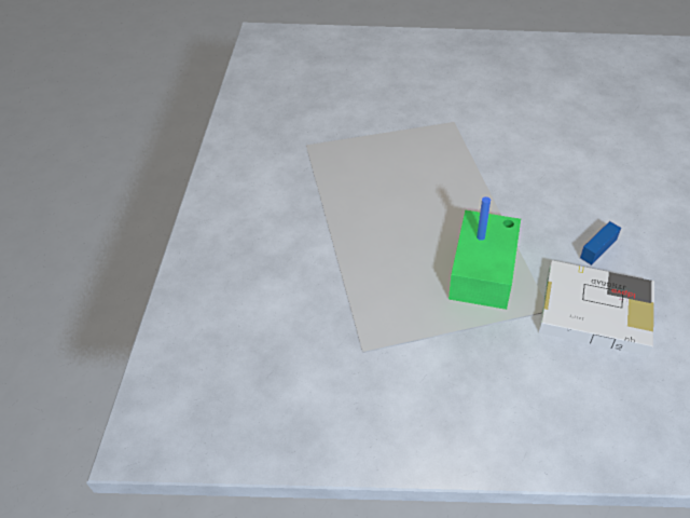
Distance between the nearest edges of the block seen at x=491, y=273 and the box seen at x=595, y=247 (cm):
8.1 centimeters
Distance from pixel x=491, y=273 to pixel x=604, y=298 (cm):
13.8 centimeters
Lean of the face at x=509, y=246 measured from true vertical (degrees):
90 deg
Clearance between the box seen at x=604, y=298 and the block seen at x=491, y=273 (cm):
4.1 centimeters
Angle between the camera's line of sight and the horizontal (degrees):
49 deg
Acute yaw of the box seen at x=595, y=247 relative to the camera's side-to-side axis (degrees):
44 deg
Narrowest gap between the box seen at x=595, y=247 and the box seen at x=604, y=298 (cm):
2.2 centimeters
